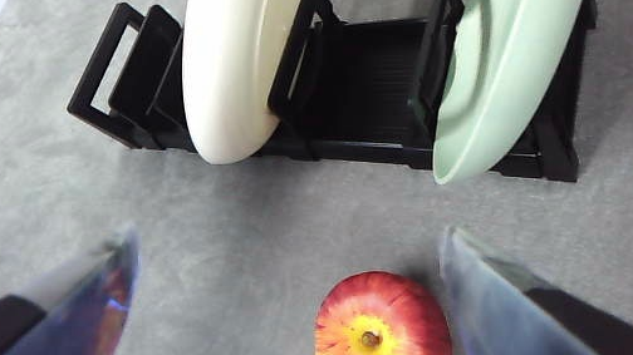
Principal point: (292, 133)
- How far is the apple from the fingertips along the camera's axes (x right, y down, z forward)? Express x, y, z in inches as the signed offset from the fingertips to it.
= (1.8, 3.2, 5.9)
